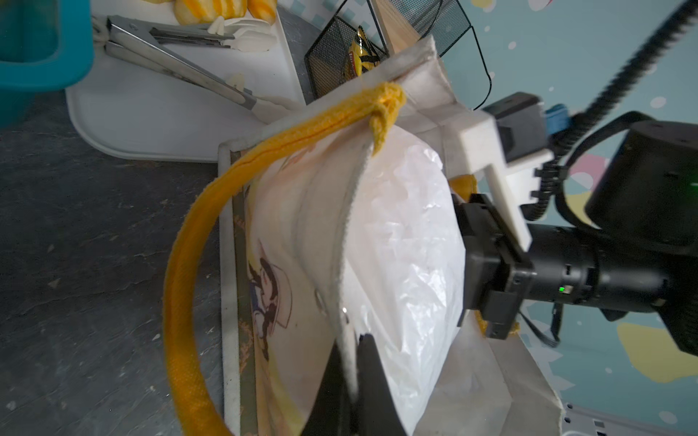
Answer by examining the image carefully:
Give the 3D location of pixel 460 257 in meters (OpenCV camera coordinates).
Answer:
(0.052, 0.021, 0.119)

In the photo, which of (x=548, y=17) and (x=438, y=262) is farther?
(x=548, y=17)

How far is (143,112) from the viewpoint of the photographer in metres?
0.242

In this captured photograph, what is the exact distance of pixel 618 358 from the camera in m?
0.487

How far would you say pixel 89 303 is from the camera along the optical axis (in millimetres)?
182

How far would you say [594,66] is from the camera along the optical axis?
47.2cm

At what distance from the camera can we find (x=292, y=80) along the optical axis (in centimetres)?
41.5

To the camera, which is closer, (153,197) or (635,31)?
(153,197)

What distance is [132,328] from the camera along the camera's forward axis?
0.193 m

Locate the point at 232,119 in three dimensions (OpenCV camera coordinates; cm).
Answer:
(-15.3, -10.8, 30.9)

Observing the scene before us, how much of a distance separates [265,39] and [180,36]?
0.453ft

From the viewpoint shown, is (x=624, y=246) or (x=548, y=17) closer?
(x=624, y=246)

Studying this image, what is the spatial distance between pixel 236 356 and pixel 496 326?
0.225m

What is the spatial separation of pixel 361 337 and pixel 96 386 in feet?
0.712

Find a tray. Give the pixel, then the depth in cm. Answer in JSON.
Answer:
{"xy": [151, 124], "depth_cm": 24.3}

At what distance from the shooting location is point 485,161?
0.447 feet

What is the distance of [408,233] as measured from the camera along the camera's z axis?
0.338 ft

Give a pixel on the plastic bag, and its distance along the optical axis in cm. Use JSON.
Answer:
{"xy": [408, 245], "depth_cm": 10.1}

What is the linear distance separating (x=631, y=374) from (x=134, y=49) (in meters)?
0.910
